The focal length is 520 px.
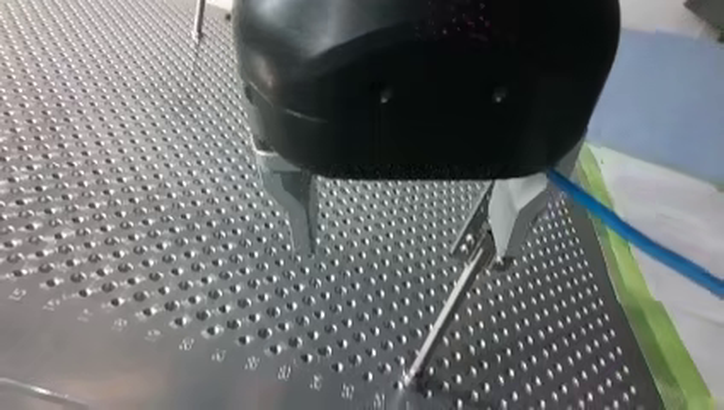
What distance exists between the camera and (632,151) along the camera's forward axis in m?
0.950

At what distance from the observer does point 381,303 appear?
384 mm

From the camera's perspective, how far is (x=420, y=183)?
1.817ft

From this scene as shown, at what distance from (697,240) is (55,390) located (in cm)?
72.1

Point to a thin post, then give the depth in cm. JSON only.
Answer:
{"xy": [448, 311], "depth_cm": 29.8}

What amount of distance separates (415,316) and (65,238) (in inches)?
9.73

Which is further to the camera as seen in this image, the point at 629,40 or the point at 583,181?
the point at 629,40

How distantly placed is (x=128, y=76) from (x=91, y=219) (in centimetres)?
25.4

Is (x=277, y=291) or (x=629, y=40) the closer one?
(x=277, y=291)

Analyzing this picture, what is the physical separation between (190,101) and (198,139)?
3.05 inches

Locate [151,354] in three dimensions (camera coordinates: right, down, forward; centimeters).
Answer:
(-12.2, 7.5, 29.4)

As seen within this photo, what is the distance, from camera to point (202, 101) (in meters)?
0.562

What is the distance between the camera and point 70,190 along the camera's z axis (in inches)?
15.18

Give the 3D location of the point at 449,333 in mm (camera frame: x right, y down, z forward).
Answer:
(60, 82, 378)

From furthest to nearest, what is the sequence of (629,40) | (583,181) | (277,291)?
(629,40) > (583,181) > (277,291)

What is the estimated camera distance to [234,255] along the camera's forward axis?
0.380 m

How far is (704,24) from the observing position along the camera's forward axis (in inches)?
50.34

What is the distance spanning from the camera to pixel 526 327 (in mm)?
411
